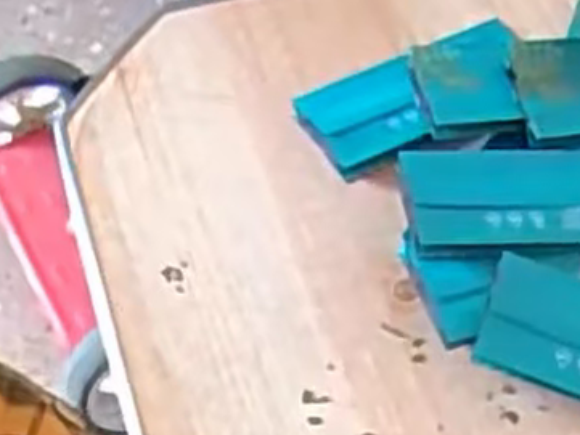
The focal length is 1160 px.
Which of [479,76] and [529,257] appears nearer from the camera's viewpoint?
[529,257]

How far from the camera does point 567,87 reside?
0.583 meters

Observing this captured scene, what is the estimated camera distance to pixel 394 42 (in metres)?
0.653

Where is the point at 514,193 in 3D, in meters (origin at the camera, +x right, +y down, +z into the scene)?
(0.106, -0.011, 0.540)

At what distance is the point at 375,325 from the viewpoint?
1.757ft

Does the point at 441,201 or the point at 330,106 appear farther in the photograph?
the point at 330,106

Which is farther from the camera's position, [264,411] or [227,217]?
[227,217]

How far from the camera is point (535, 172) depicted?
0.551m

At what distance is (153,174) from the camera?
0.600 meters

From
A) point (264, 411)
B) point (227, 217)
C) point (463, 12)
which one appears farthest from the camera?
point (463, 12)

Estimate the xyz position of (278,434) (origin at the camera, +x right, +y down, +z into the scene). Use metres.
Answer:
(-0.005, 0.095, 0.505)

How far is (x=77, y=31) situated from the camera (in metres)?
1.759

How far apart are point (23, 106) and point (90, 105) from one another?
0.870 metres

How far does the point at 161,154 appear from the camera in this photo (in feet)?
1.987

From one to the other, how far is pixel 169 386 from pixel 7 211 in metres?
0.922

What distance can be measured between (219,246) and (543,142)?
166 millimetres

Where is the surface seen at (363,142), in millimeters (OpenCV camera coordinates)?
(38, -39, 594)

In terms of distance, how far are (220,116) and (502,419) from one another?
224 mm

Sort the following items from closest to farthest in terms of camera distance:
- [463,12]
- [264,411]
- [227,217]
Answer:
1. [264,411]
2. [227,217]
3. [463,12]

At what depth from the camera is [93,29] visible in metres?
1.736

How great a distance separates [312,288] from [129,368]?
0.308 ft

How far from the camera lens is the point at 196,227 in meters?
0.570

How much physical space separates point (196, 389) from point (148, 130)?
0.156 meters
